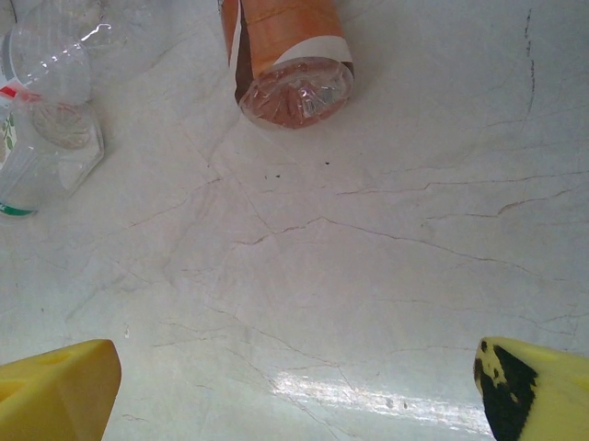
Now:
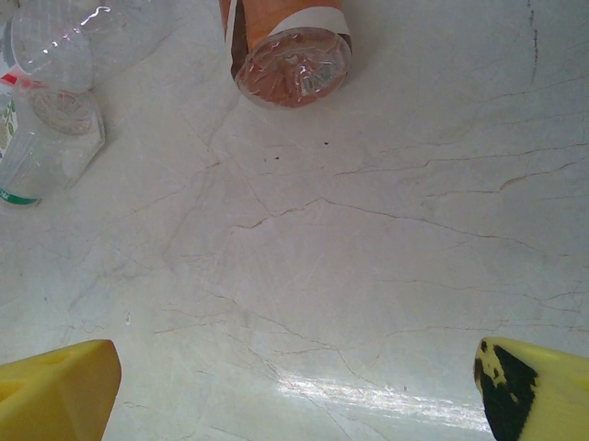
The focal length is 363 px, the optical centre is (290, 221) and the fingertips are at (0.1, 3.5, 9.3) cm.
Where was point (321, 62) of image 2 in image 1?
[324, 87]
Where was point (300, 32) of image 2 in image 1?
[304, 62]
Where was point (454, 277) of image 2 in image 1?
[453, 298]
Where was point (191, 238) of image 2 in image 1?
[192, 253]
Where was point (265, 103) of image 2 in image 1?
[268, 125]
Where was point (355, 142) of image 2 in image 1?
[356, 163]
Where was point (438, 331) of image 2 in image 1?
[437, 350]
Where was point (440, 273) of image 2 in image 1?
[439, 294]
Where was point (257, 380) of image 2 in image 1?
[257, 395]
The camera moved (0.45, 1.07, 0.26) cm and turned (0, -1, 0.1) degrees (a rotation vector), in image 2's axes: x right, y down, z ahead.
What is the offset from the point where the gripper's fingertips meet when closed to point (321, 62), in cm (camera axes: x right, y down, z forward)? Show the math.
Same point in image 1: (324, 87)
Lens distortion: small
With the camera's turn undone = (324, 87) rotated by (0, 1, -0.1) degrees = (330, 87)
Parallax in y = 87 - 62 = 25 px
Pixels from centre = 87 - 221 = -134 px
Depth = (focal length * move down - pixels from centre * move ahead) / parallax = (363 * 1.07 - (-134) * 0.26) / 25 = (388.41 - (-34.84)) / 25 = 423.25 / 25 = 16.9 cm
Right of the camera = (x - centre x) * depth / focal length = (321 - 290) * 16.9 / 363 = 1.4 cm
Down from the camera = (y - centre y) * depth / focal length = (62 - 221) * 16.9 / 363 = -7.4 cm
Offset = (right, down, depth) - fingertips = (1.4, -7.4, 16.9) - (0.1, 3.5, 9.3) = (1.3, -10.9, 7.6) cm
Between the fingers? no
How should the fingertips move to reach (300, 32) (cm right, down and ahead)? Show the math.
Same point in image 1: (304, 62)
Lens distortion: small
With the camera's turn undone = (304, 62) rotated by (0, 1, -0.1) degrees = (310, 62)
Parallax in y = 62 - 32 = 30 px
Pixels from centre = 62 - 221 = -159 px
Depth = (focal length * move down - pixels from centre * move ahead) / parallax = (363 * 1.07 - (-159) * 0.26) / 30 = (388.41 - (-41.34)) / 30 = 429.75 / 30 = 14.3 cm
Right of the camera = (x - centre x) * depth / focal length = (300 - 290) * 14.3 / 363 = 0.4 cm
Down from the camera = (y - centre y) * depth / focal length = (32 - 221) * 14.3 / 363 = -7.4 cm
Offset = (right, down, depth) - fingertips = (0.4, -7.4, 14.3) - (0.1, 3.5, 9.3) = (0.3, -10.9, 5.0) cm
Between the fingers? no
